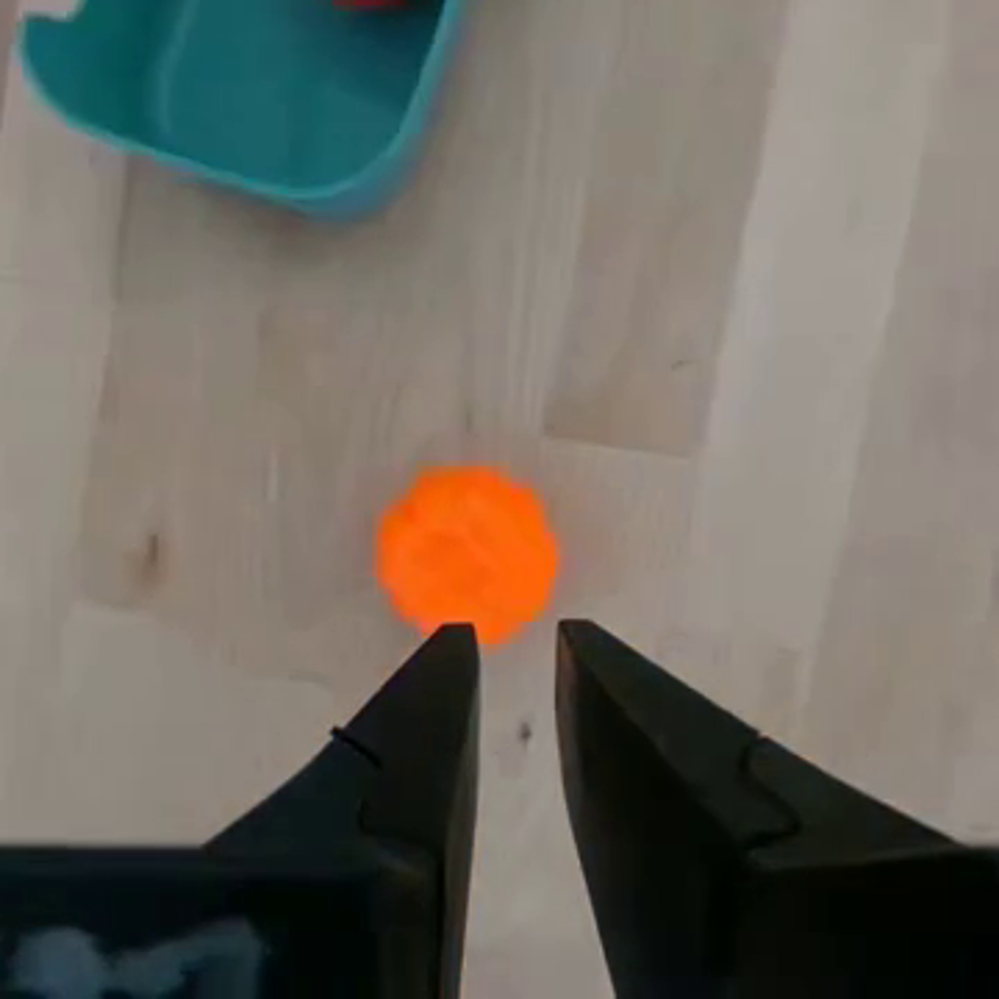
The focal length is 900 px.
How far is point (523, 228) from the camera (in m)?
0.29
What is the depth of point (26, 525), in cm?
30.5
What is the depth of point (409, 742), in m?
0.07
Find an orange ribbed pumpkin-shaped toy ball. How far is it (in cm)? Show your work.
Position in the image: (467, 545)
Edges: (378, 555), (556, 555)
Apparent size = 556 − 378 = 178 px
Physical size ≈ 5.3 cm
Distance = focal length × physical size / apparent size = 900 × 5.3 / 178 = 26.8 cm
